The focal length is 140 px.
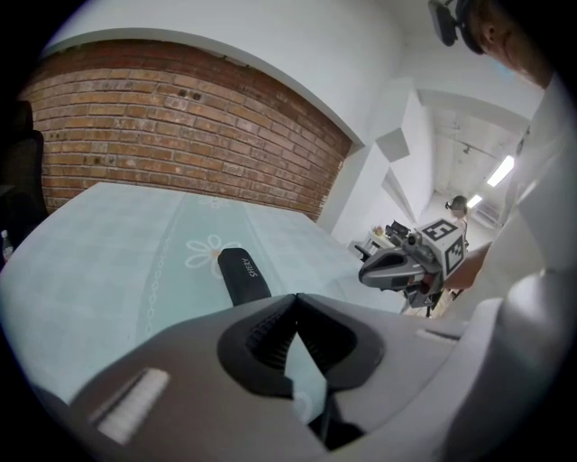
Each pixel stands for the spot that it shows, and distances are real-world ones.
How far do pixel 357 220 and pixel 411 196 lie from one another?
1.974 meters

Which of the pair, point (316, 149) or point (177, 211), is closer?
point (177, 211)

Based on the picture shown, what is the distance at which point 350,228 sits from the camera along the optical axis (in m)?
1.199

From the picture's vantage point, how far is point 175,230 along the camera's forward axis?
30.5 centimetres

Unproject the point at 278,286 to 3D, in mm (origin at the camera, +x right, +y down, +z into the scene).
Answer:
(-26, 132, 297)

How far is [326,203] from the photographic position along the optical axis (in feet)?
3.752

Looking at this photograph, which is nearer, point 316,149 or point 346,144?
point 316,149

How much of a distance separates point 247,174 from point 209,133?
0.947ft

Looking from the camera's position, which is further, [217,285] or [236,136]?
[236,136]

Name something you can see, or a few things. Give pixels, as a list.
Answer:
- red brick wall [180,118]

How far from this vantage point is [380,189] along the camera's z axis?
1601mm

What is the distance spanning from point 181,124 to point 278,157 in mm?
537

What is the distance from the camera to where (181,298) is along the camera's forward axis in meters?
0.176

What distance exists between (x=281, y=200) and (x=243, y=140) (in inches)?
17.55

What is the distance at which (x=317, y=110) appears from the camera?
2.272 ft

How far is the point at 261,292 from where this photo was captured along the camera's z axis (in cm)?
21.5

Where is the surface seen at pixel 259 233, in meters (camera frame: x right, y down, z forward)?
(-0.108, 0.015, 0.481)

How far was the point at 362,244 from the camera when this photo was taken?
1610mm
